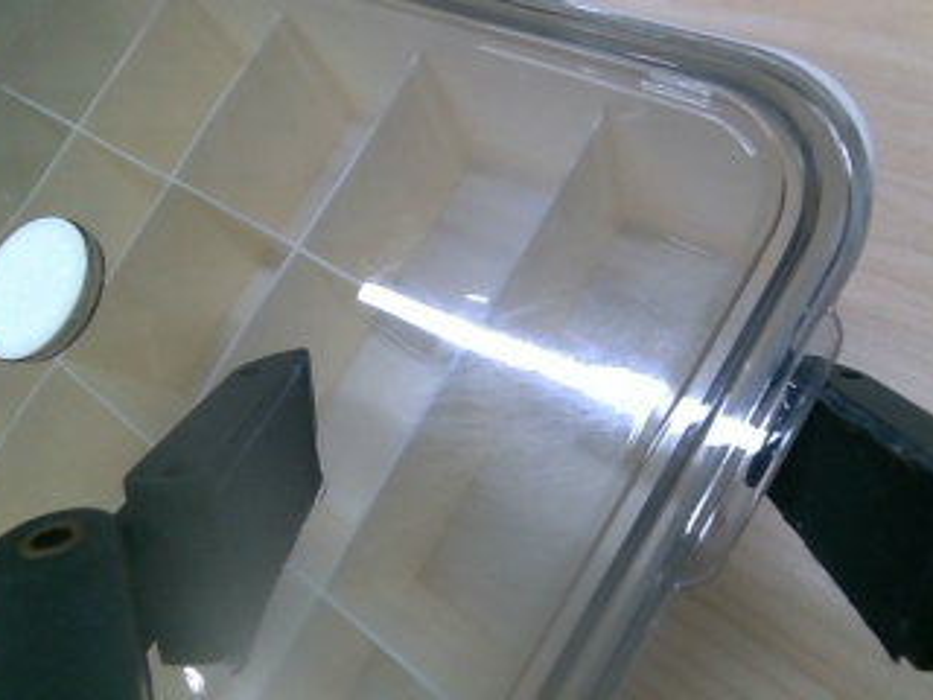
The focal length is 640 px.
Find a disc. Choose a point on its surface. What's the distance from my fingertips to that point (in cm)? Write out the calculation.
Where the fingertips would meet: at (532, 384), depth ~ 11.2 cm
Disc: at (36, 290), depth ~ 14.3 cm
Ahead = object depth - fingertip depth = 14.3 - 11.2 = 3.1 cm
Right of the fingertips ~ -11.0 cm
Down from the fingertips ~ -2.0 cm
Total distance = sqrt(ahead**2 + right**2 + down**2) = sqrt(3.1**2 + (-11.0)**2 + (-2.0)**2) = 11.6 cm
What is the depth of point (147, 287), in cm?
19.9
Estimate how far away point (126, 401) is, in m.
0.181
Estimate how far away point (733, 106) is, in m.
0.117
